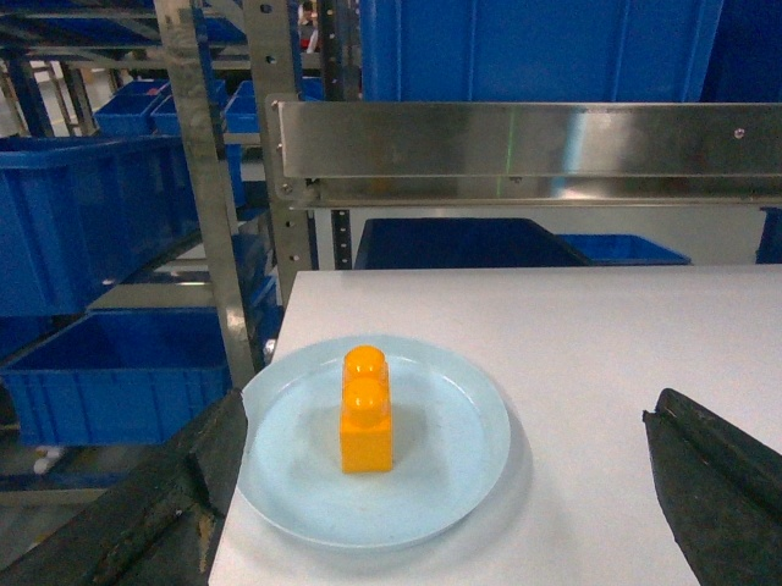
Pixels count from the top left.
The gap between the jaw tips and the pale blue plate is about 24.4 cm.
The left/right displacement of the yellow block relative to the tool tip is 2.8 cm left.
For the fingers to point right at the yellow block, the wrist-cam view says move down.
